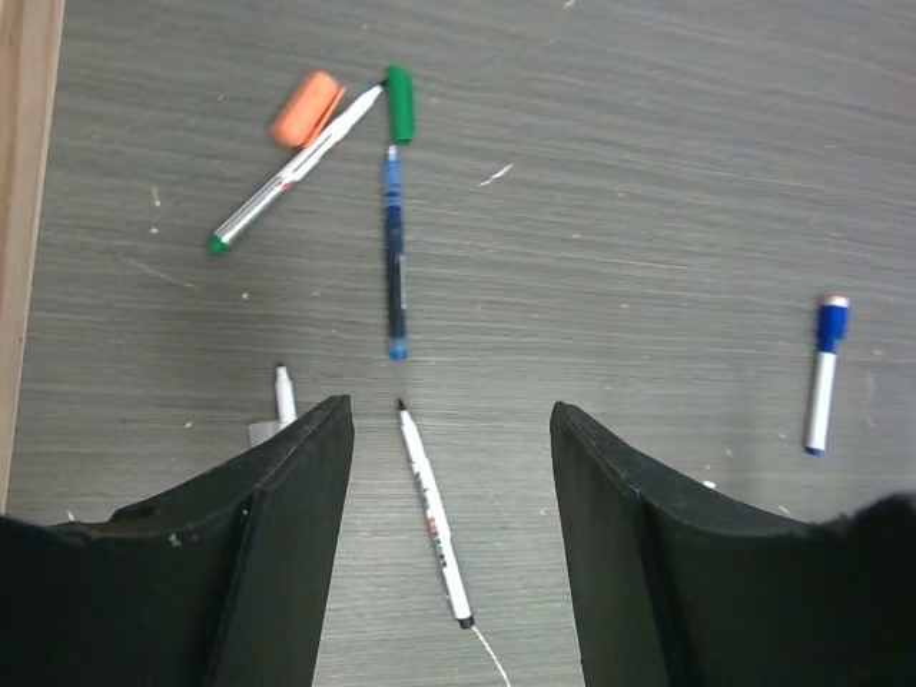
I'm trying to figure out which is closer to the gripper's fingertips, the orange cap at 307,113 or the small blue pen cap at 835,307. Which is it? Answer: The orange cap.
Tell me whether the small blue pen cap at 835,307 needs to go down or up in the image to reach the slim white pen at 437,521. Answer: Down.
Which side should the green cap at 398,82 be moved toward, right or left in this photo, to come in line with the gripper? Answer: Right.
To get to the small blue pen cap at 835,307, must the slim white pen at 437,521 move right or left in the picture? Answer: Right.
